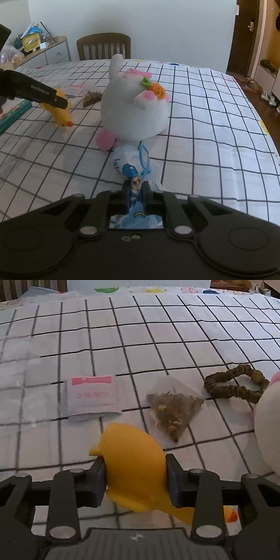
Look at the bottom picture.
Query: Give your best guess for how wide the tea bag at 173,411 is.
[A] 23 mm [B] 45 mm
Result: [B] 45 mm
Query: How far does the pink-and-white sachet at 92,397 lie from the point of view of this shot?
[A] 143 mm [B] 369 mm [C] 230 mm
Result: [C] 230 mm
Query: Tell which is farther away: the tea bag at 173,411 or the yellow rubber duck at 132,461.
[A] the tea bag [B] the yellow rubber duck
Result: [A] the tea bag
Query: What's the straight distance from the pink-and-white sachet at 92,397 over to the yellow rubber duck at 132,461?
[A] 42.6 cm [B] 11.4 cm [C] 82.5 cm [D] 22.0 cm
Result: [B] 11.4 cm
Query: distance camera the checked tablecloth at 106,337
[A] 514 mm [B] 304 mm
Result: [B] 304 mm
